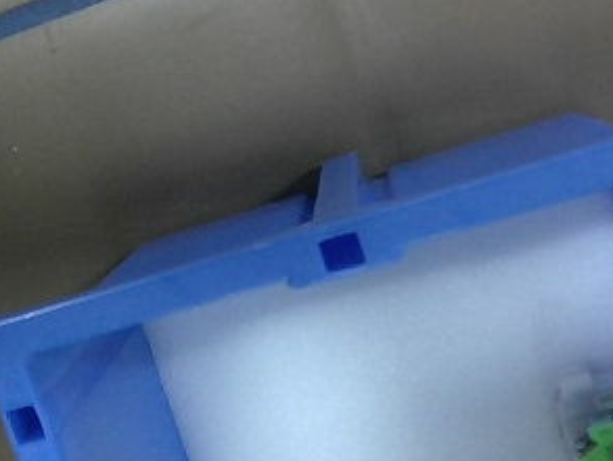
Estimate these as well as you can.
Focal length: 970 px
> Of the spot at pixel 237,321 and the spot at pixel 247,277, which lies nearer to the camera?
the spot at pixel 247,277
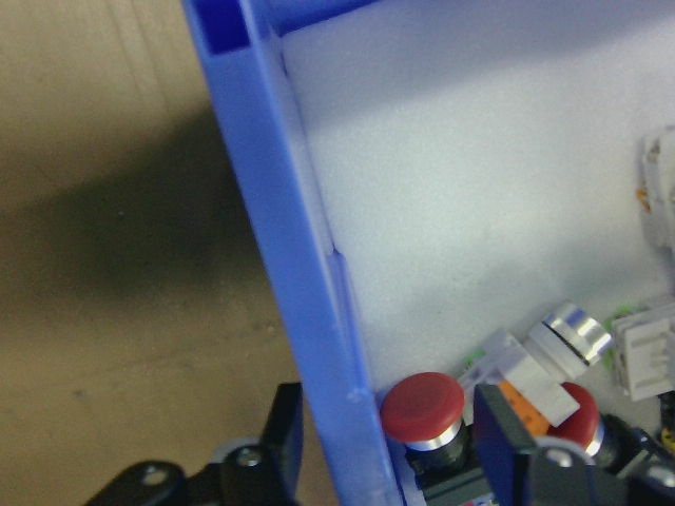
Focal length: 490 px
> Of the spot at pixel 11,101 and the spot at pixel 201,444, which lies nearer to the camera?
the spot at pixel 11,101
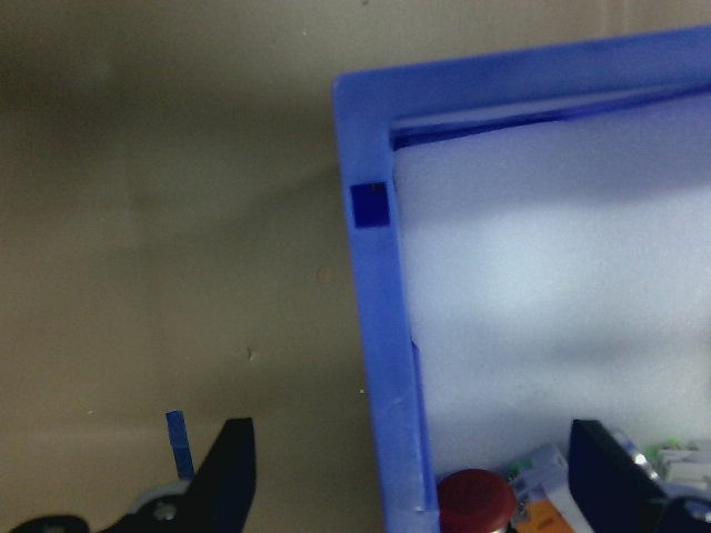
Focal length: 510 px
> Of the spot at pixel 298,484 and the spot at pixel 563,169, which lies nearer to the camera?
the spot at pixel 563,169
